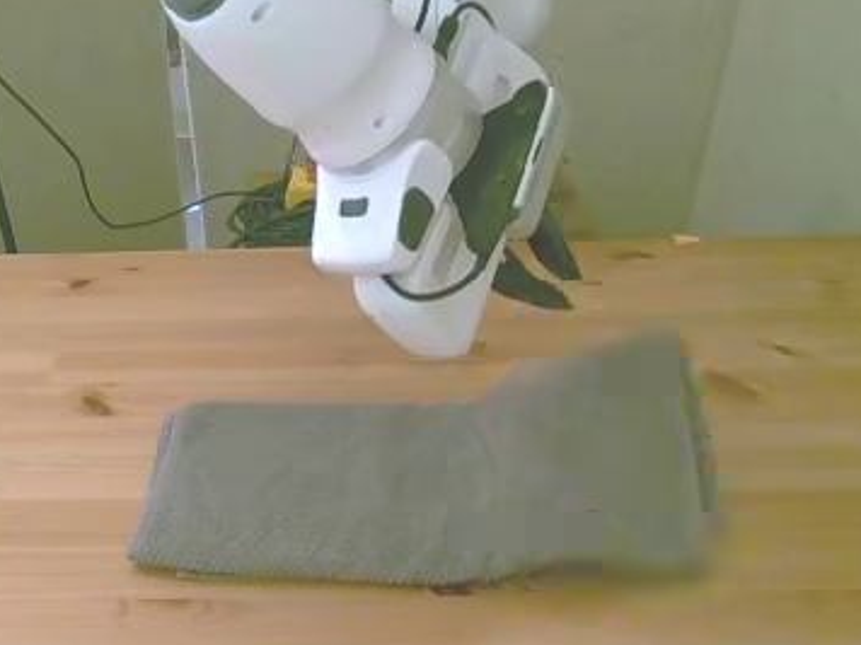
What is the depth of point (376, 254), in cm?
50.4
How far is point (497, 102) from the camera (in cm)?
57.9
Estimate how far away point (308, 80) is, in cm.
46.2
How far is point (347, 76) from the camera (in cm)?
46.6
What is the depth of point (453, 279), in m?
0.554
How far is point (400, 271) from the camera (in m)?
0.508
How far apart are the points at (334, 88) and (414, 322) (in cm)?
14.1
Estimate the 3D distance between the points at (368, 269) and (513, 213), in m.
0.138
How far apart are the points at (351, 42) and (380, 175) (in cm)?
7.7
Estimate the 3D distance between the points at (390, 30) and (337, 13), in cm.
4.0
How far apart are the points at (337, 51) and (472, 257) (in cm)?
16.5
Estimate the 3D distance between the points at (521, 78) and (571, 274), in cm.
14.1
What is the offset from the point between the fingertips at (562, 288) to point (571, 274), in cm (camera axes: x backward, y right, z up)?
0.8, 0.4, 1.0
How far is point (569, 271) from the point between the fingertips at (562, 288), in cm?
1.5
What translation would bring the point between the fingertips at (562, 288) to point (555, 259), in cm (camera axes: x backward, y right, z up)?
1.9, -1.0, 1.9
